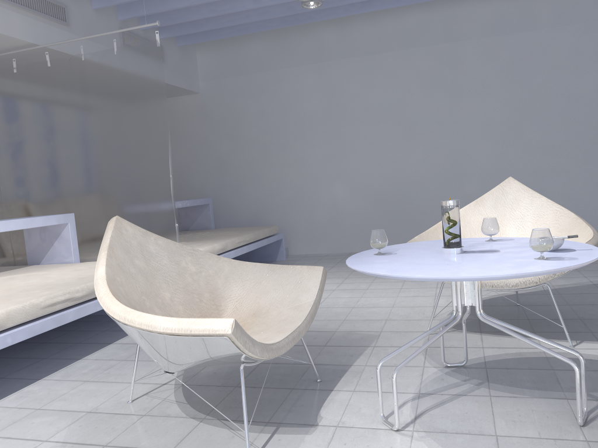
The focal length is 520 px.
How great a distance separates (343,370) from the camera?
2.25 meters

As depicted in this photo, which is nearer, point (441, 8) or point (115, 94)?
point (115, 94)

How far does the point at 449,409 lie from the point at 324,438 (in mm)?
457

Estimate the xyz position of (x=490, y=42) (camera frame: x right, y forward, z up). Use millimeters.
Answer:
(1937, 5229, 1837)

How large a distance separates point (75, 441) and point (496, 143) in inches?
187

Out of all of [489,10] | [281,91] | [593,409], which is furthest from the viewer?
[281,91]

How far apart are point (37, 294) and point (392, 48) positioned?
14.3ft

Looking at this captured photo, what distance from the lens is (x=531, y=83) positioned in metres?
5.16

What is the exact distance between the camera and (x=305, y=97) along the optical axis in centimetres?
584

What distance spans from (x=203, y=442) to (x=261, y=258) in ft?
13.3

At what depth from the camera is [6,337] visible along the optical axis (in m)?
2.17

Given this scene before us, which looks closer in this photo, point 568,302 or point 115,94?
point 568,302

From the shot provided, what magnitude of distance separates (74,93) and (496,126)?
156 inches

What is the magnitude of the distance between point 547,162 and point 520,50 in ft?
3.77

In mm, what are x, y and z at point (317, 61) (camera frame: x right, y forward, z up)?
(205, 5758, 1808)

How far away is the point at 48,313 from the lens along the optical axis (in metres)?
2.42

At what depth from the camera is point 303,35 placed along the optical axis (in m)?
5.77

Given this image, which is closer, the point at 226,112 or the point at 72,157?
the point at 72,157

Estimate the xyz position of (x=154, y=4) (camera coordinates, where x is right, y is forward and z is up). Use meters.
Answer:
(-1.29, 4.62, 1.96)

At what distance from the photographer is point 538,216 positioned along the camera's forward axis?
2.78 meters

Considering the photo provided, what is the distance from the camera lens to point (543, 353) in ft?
7.35

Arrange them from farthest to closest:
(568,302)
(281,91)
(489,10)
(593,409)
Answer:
(281,91), (489,10), (568,302), (593,409)

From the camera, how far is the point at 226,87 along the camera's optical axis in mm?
6097
